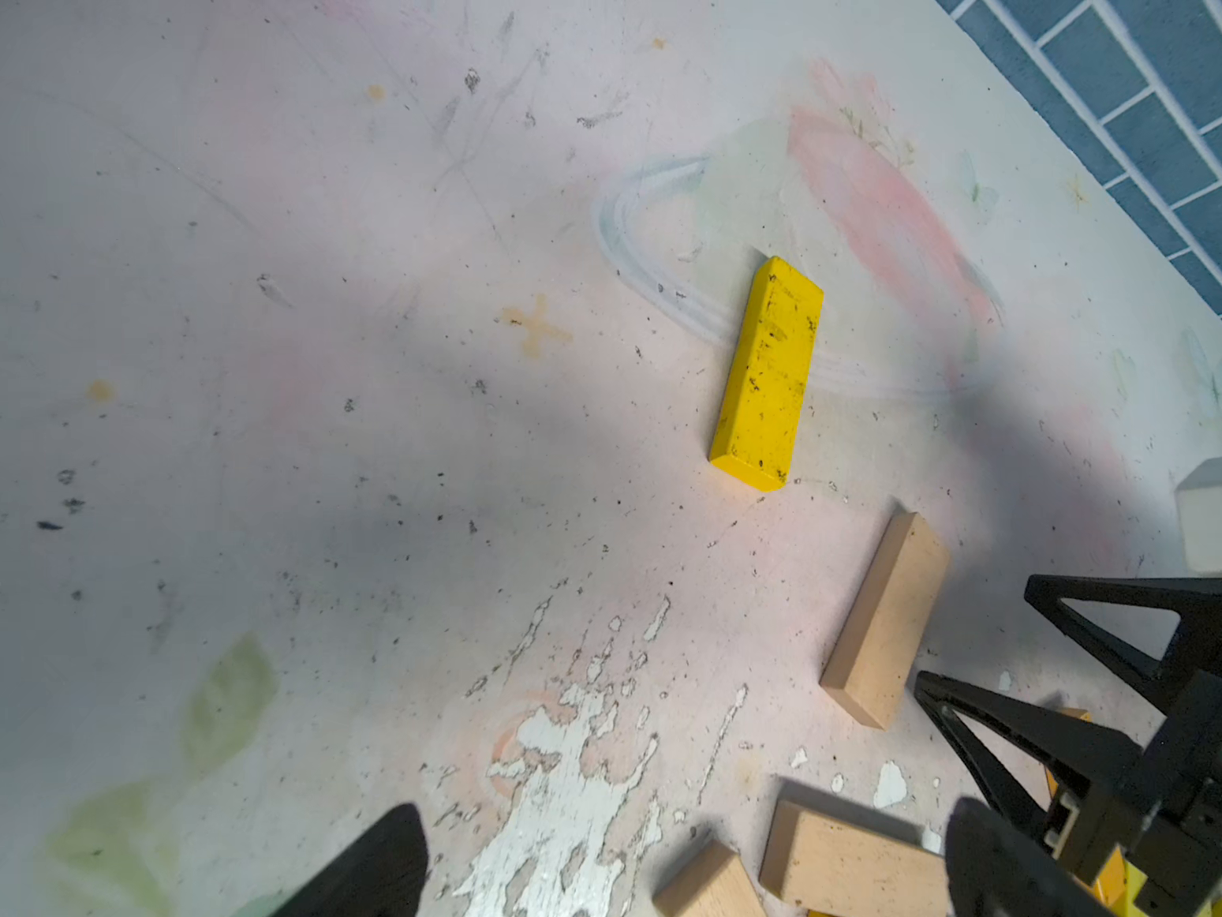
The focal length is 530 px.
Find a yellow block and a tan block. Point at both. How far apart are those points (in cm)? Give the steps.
Yellow block: pixel (752, 442), depth: about 20.7 cm
Tan block: pixel (872, 656), depth: about 22.5 cm
Offset in the image plane: about 9.8 cm
Depth offset = 22.5 - 20.7 = 1.8 cm
Straight-line distance = sqrt(offset in the image plane^2 + depth offset^2) = sqrt(9.8^2 + 1.8^2) = 10.0 cm
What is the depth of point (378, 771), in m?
0.144
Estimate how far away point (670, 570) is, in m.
0.195
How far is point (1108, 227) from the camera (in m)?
0.448
